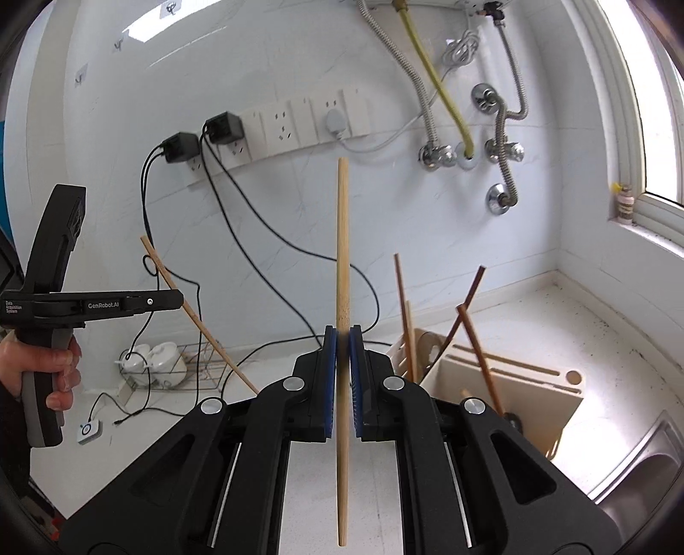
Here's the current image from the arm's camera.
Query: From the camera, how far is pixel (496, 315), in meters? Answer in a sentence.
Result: The distance between the lens and pixel (496, 315) is 0.508m.
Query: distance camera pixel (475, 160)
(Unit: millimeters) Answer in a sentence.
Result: Relative to the camera, pixel (475, 160) sits at a depth of 419mm.
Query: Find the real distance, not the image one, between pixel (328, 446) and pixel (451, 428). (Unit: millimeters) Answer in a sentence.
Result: Between pixel (328, 446) and pixel (451, 428), the distance is 346mm.
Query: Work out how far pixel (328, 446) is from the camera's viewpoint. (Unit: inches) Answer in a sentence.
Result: Seen from the camera, pixel (328, 446) lies at a depth of 12.9in.
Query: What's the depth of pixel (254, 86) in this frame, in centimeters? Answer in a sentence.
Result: From the lens, pixel (254, 86) is about 35.3cm away.
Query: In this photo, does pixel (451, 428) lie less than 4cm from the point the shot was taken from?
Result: No
